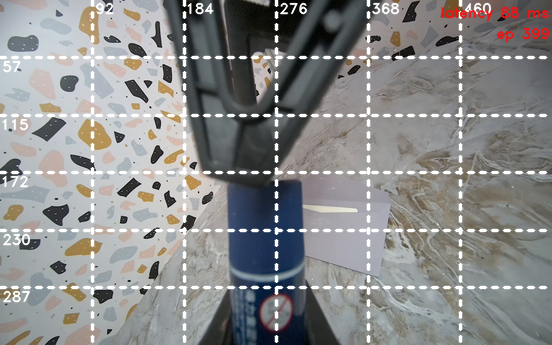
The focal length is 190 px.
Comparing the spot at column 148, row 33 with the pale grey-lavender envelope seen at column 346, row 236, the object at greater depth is the spot at column 148, row 33.
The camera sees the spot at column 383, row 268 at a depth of 262 millimeters.
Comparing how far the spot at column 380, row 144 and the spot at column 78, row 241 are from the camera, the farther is the spot at column 78, row 241.
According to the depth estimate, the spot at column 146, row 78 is 529 millimeters from the camera.
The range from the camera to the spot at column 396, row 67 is 516 millimeters.
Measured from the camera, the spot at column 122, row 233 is 516 millimeters away.
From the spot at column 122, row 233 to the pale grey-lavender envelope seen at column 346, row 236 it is 559 millimeters.
